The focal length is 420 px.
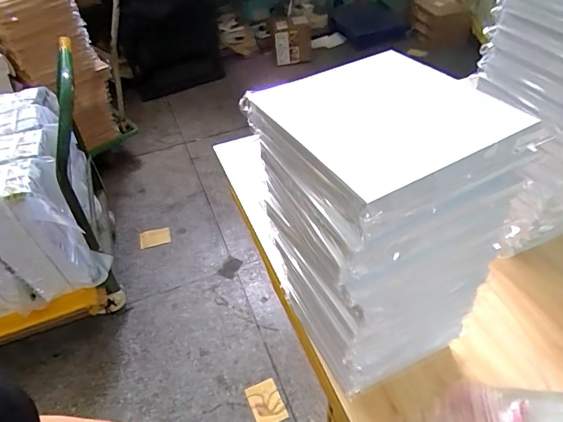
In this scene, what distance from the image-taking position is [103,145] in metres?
2.024

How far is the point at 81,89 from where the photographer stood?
1.798 metres

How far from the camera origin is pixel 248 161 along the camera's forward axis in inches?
34.09

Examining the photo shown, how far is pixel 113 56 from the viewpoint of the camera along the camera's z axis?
1.887 meters

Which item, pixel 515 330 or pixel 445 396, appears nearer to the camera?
pixel 445 396

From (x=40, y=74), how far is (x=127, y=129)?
47.4cm

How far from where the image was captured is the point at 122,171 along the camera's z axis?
7.231 feet

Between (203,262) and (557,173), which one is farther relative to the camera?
(203,262)

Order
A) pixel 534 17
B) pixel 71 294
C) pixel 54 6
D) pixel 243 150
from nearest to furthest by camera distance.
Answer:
pixel 534 17
pixel 243 150
pixel 71 294
pixel 54 6

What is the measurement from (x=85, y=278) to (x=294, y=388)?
749mm

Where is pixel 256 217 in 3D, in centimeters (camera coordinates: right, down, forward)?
(-4.8, 1.2, 76.9)

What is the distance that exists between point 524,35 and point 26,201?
1075 mm

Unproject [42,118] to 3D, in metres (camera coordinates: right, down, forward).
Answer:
(-0.775, -0.300, 1.316)

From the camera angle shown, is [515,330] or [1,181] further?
[1,181]

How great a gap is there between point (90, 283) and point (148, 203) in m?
0.730

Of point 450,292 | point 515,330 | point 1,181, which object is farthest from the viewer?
point 1,181

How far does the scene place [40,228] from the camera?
1.079 m

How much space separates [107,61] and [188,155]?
2.023ft

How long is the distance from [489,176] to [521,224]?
1.066 ft

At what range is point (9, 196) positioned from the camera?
3.339 ft

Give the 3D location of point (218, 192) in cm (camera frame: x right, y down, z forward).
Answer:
(-29.8, -8.6, 193.6)

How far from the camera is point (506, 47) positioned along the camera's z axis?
1.733 feet

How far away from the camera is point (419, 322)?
1.286ft
